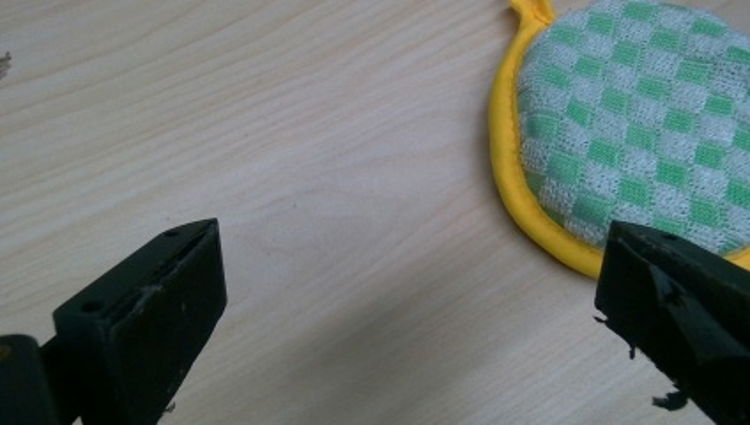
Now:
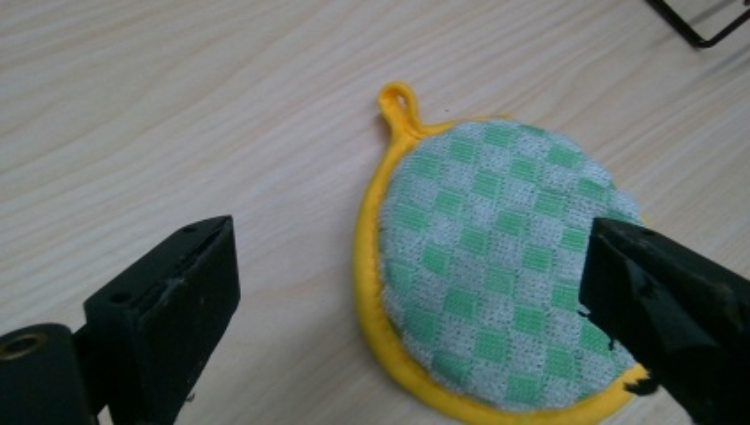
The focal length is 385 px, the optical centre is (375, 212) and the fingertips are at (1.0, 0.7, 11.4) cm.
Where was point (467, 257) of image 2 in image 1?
[609, 114]
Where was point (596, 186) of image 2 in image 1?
[747, 53]
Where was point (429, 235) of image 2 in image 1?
[571, 93]
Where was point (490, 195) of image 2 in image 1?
[630, 63]
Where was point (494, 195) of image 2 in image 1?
[633, 64]
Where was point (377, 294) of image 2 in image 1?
[516, 150]
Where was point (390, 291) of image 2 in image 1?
[533, 141]
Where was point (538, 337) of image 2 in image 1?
[681, 188]
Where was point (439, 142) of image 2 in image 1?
[577, 16]
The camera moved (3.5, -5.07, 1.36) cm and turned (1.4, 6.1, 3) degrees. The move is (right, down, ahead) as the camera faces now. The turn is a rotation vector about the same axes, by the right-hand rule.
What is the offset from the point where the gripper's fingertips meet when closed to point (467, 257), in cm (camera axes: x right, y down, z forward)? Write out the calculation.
Same point in image 1: (609, 114)
Lens distortion: small
With the camera's turn undone = (609, 114) rotated by (-1.4, -6.1, -3) degrees = (550, 119)
Shift in y = 119 - 257 = -138 px
Pixels from centre = 119 - 212 = -93 px
Depth = (focal length × move down - pixels from centre × move ahead) / shift = (385 × (-5.07) - (-93) × 1.36) / (-138) = (-1951.95 - (-126.48)) / (-138) = -1825.47 / (-138) = 13.2 cm
Right of the camera = (x - centre x) × depth / focal length = (467 - 375) × 13.2 / 385 = 3.2 cm
Down from the camera = (y - centre y) × depth / focal length = (257 - 212) × 13.2 / 385 = 1.5 cm
From the fingertips = (right, down, depth) - fingertips = (3.2, 1.5, 13.2) - (1.0, 0.7, 11.4) = (2.2, 0.8, 1.8) cm
Is that point where the fingertips would close? no
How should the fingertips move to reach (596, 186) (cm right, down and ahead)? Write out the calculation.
Same point in image 1: (747, 53)
Lens distortion: small
With the camera's turn undone = (747, 53) rotated by (-1.4, -6.1, -3) degrees = (664, 61)
Shift in y = 61 - 186 = -125 px
Pixels from centre = 61 - 212 = -151 px
Depth = (focal length × move down - pixels from centre × move ahead) / shift = (385 × (-5.07) - (-151) × 1.36) / (-125) = (-1951.95 - (-205.36)) / (-125) = -1746.59 / (-125) = 14.0 cm
Right of the camera = (x - centre x) × depth / focal length = (596 - 375) × 14.0 / 385 = 8.0 cm
Down from the camera = (y - centre y) × depth / focal length = (186 - 212) × 14.0 / 385 = -0.9 cm
From the fingertips = (right, down, depth) - fingertips = (8.0, -0.9, 14.0) - (1.0, 0.7, 11.4) = (7.0, -1.6, 2.6) cm
Is that point where the fingertips would close? no
